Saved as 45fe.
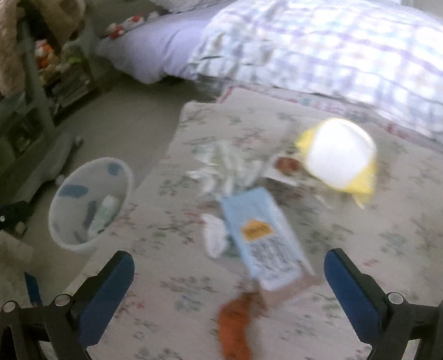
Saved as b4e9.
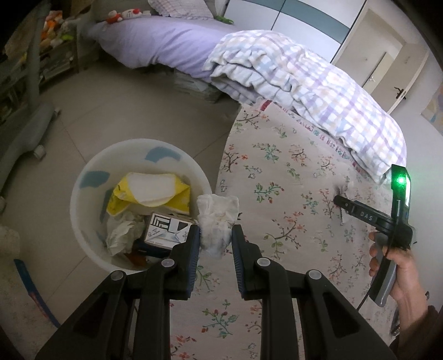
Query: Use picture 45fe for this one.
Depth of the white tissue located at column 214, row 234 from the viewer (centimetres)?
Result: 24.3
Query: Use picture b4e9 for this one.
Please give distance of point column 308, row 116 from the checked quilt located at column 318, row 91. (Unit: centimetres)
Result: 7.9
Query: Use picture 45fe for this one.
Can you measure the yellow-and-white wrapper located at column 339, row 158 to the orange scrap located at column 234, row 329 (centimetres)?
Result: 19.9
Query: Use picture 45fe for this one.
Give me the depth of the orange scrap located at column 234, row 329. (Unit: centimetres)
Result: 16.5
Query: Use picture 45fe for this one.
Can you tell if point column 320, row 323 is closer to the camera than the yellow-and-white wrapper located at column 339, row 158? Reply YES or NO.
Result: YES
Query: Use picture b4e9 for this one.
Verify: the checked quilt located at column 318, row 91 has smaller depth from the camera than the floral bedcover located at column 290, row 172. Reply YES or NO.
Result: NO
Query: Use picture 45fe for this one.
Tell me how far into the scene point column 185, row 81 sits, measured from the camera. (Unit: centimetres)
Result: 125.0
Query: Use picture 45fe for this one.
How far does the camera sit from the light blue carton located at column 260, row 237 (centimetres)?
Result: 19.8
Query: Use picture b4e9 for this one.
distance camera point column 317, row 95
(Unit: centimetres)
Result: 32.9
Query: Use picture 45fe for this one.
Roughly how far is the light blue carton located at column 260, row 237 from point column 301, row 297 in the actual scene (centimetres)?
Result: 7.3
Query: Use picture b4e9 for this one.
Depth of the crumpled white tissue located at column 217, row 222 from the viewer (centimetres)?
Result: 10.9
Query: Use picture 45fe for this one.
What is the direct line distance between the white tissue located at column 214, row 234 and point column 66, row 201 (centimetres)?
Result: 32.2
